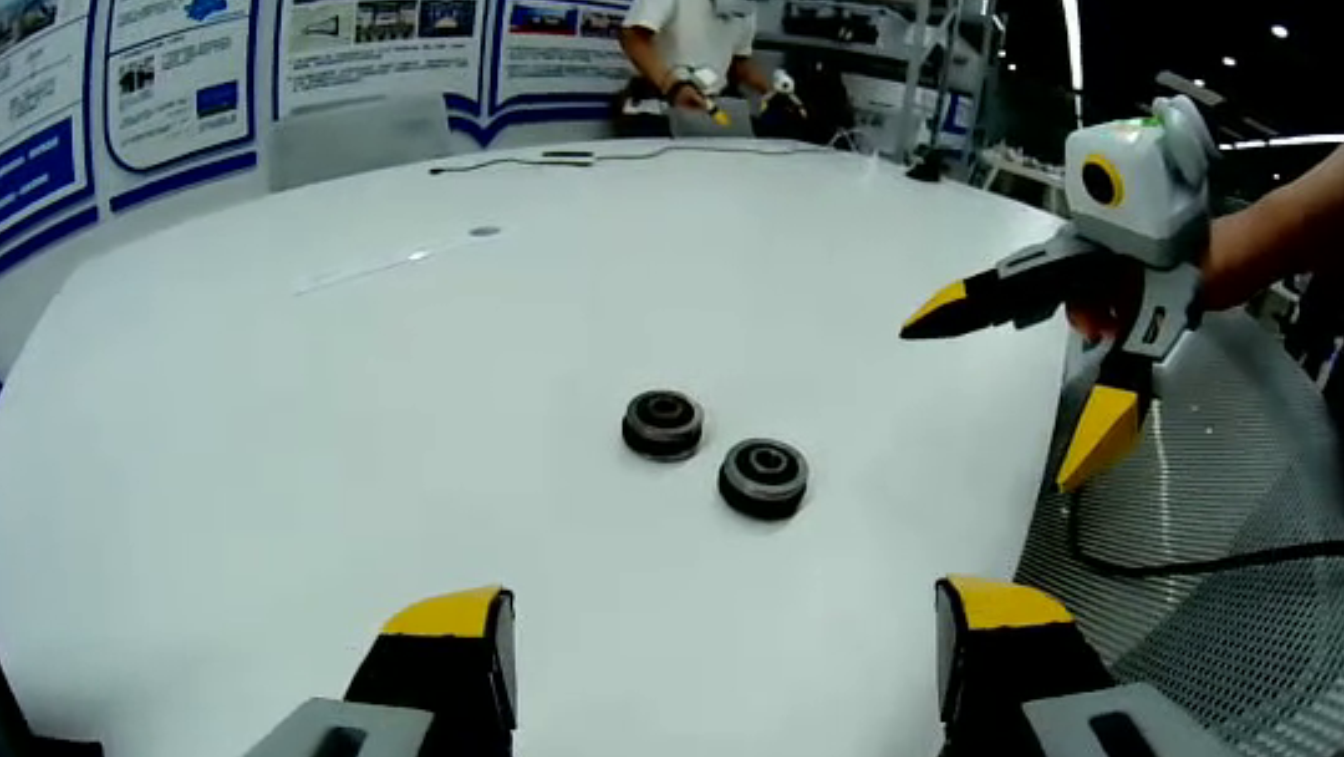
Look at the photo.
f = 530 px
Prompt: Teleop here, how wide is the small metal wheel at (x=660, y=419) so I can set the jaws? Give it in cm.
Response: 4.1 cm

